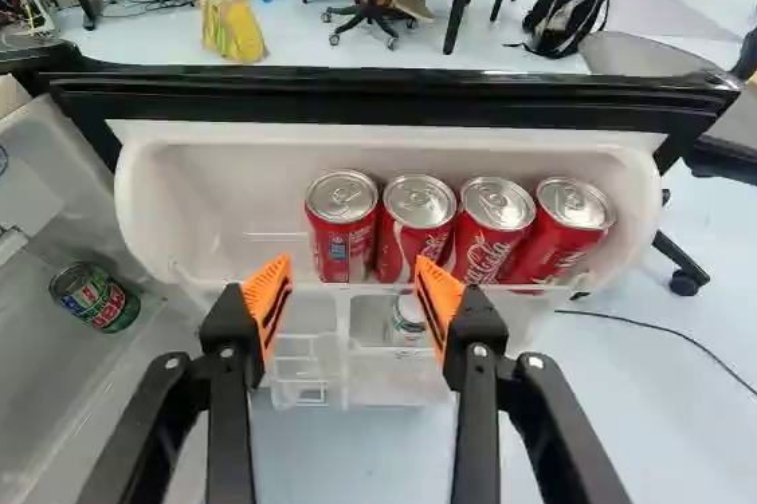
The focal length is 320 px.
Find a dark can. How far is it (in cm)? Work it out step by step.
Location: (85, 287)
Opposite edges: (63, 271), (129, 325)
Apparent size = √((129 - 63)² + (325 - 271)²) = 85 px
Physical size ≈ 12.0 cm
Depth = focal length · physical size / apparent size = 320 · 12.0 / 85 = 45.2 cm
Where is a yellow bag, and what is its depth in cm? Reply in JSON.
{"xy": [230, 28], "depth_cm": 180.8}
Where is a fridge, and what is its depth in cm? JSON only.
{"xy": [165, 176], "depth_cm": 24.5}
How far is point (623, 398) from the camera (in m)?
0.804
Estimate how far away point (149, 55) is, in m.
2.050
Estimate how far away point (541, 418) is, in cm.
10.4
